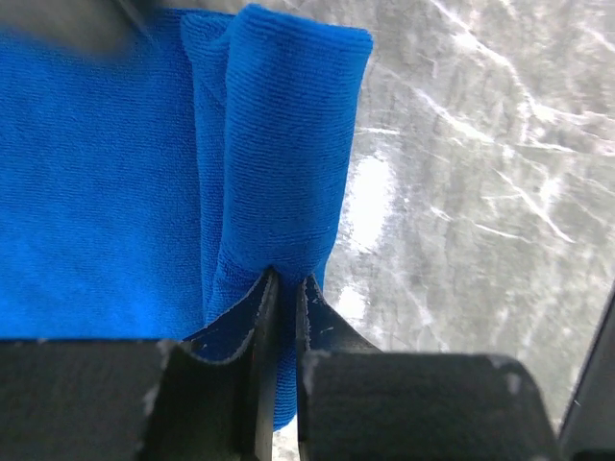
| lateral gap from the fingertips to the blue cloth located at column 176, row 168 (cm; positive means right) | -4.5 |
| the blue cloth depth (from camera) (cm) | 14.6 |
